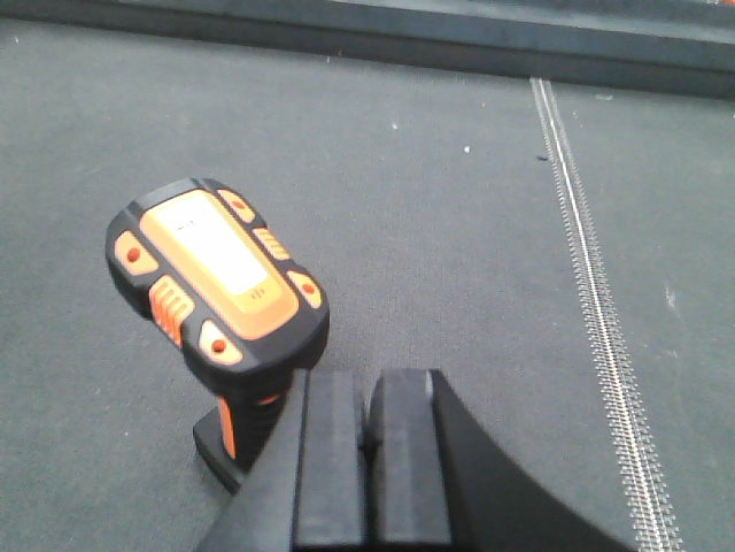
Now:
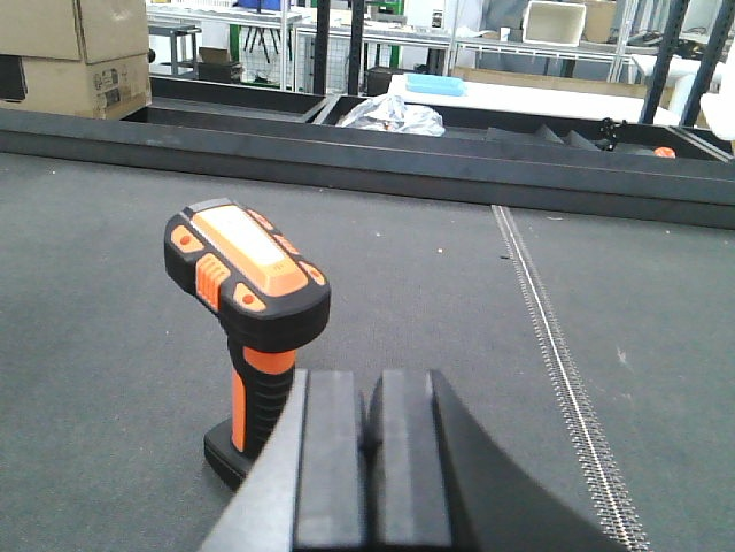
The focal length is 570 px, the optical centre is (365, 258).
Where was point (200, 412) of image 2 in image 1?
[191, 383]
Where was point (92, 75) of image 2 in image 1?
out of view
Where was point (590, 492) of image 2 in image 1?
[624, 486]
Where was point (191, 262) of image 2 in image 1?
[142, 289]
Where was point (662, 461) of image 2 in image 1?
[707, 444]
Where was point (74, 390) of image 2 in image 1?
[49, 355]
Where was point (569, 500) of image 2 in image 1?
[600, 498]
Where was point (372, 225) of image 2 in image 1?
[388, 113]
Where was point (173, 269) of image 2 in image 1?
[124, 291]
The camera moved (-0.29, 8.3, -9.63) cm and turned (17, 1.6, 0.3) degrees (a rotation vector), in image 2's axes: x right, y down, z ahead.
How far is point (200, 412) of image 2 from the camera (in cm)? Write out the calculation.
Match in image 1: (191, 383)
Lens distortion: small
Without the rotation = (191, 383) rotated by (-17, -1.6, -0.3) degrees = (152, 582)
Shift in y = 582 - 412 = 170 px
Pixels from centre = 582 - 258 = 324 px
Depth = (focal length · move down - pixels from centre · move ahead) / shift = (570 · 8.3 - 324 · (-9.63)) / 170 = (4731 - (-3120.12)) / 170 = 7851.12 / 170 = 46.2 cm
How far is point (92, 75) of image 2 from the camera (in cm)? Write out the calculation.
Match in image 1: out of view, so can't triangulate
Estimated depth ≈ 97.3 cm
